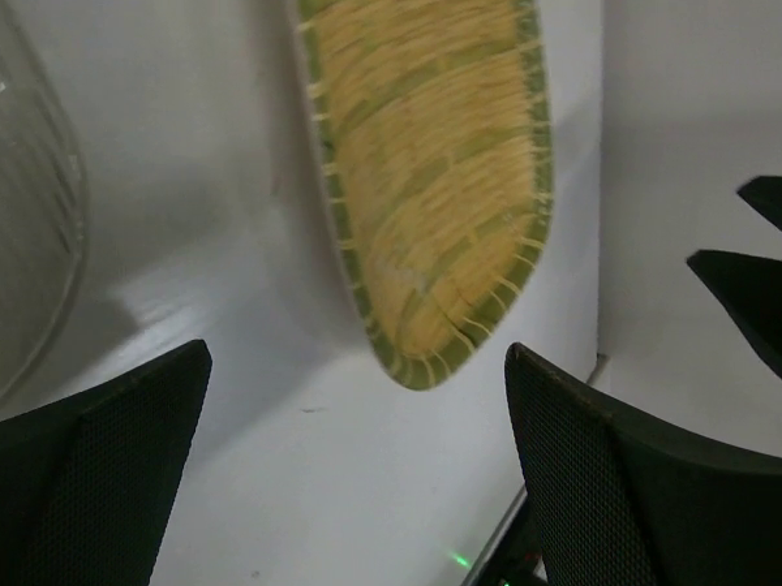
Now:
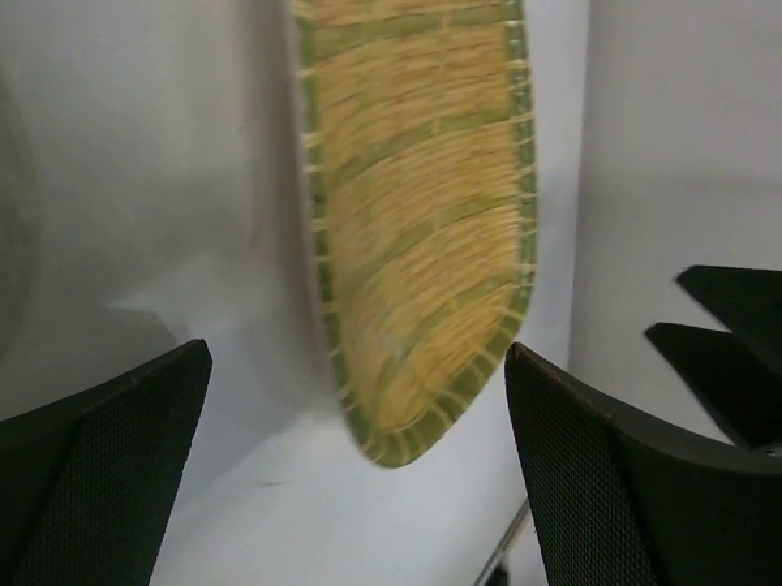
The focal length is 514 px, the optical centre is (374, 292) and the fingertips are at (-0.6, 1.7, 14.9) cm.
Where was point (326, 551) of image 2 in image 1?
[365, 465]
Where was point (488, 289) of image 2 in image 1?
[506, 221]
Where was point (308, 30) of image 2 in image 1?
out of view
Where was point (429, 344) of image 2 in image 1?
[450, 277]
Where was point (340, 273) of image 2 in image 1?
[357, 214]
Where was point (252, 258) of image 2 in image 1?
[275, 206]
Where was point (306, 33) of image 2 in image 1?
out of view
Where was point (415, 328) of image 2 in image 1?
[435, 262]
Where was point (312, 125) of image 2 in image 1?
[316, 75]
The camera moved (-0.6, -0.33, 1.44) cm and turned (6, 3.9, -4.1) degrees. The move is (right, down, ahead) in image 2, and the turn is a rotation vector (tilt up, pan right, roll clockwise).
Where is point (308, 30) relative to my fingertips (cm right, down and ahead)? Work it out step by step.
In image 1: out of view, so can't triangulate
Depth by eye ≈ 13.4 cm
Right of the camera = (x - centre x) · depth / focal length = (308 - 374) · 13.4 / 514 = -1.7 cm
Down from the camera = (y - centre y) · depth / focal length = (30 - 292) · 13.4 / 514 = -6.8 cm
From the fingertips = (right, down, depth) - fingertips = (-1.7, -6.8, 13.4) - (-0.6, 1.7, 14.9) = (-1.1, -8.5, -1.5) cm
Would the fingertips close on that exact spot? no
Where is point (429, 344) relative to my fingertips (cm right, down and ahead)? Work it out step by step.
In image 1: (450, 277)
Lens distortion: small
Corrected for the turn = (450, 277) rotated by (-6, -3.9, 4.1) degrees = (414, 335)
Shift in x = 414 - 429 = -15 px
Pixels from centre = 414 - 374 = 40 px
Depth = (focal length · move right - pixels from centre · move ahead) / shift = (514 · (-0.6) - 40 · 1.44) / (-15) = (-308.4 - 57.6) / (-15) = -366 / (-15) = 24.4 cm
Right of the camera = (x - centre x) · depth / focal length = (429 - 374) · 24.4 / 514 = 2.6 cm
Down from the camera = (y - centre y) · depth / focal length = (344 - 292) · 24.4 / 514 = 2.5 cm
From the fingertips = (right, down, depth) - fingertips = (2.6, 2.5, 24.4) - (-0.6, 1.7, 14.9) = (3.2, 0.8, 9.5) cm
Would the fingertips close on that exact spot? no
